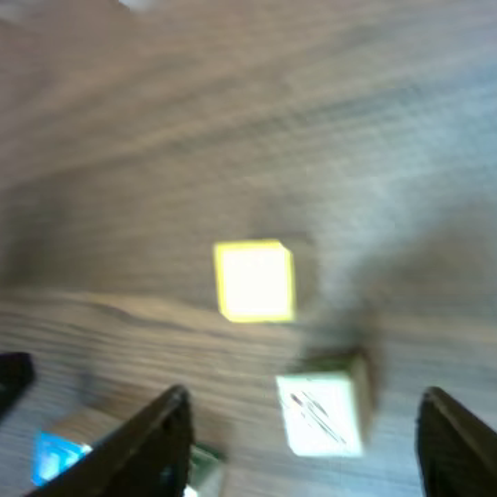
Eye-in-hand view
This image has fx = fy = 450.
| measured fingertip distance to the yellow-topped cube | 8.8 centimeters. |
